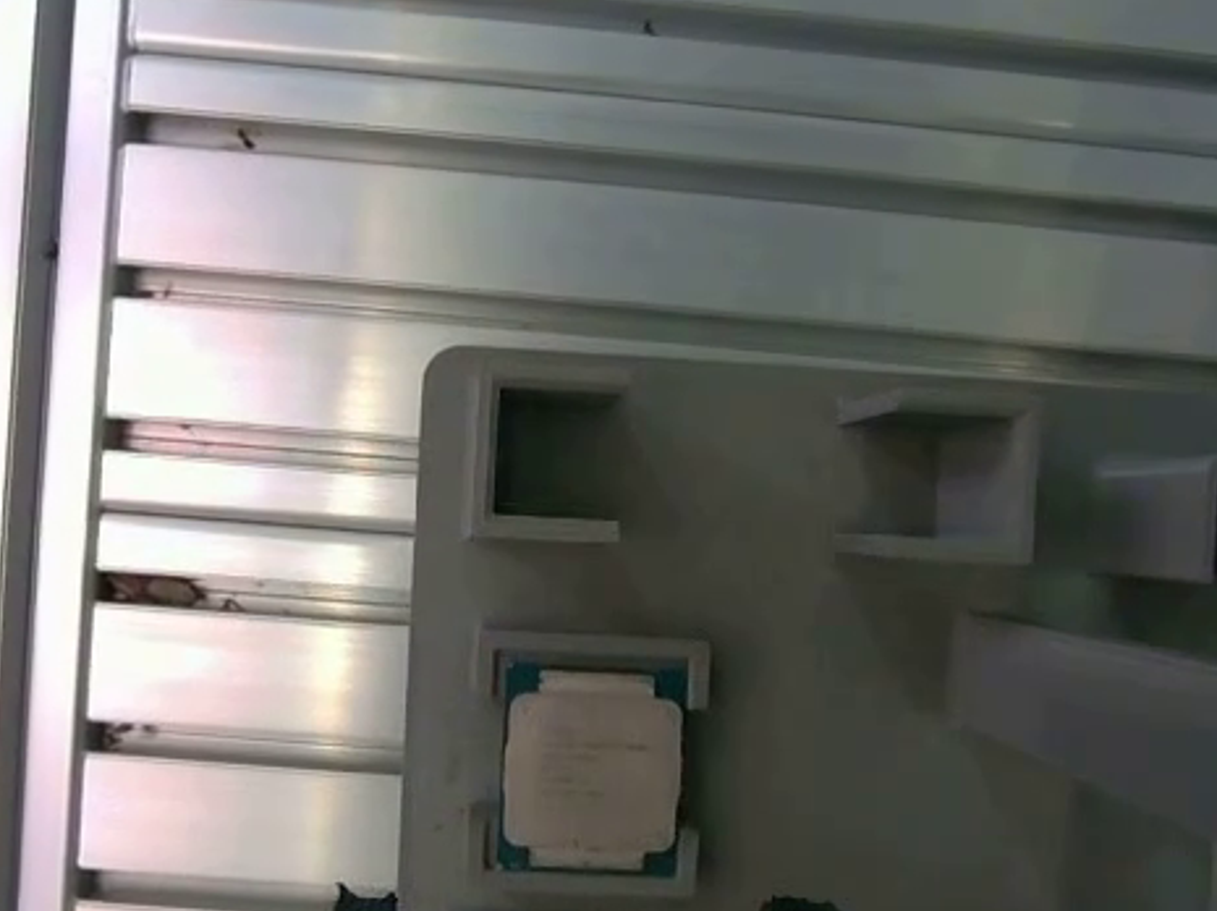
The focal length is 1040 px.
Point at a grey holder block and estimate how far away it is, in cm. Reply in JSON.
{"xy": [948, 462], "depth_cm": 26.2}
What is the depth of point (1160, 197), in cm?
27.4
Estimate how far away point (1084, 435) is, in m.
0.269
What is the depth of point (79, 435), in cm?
26.9
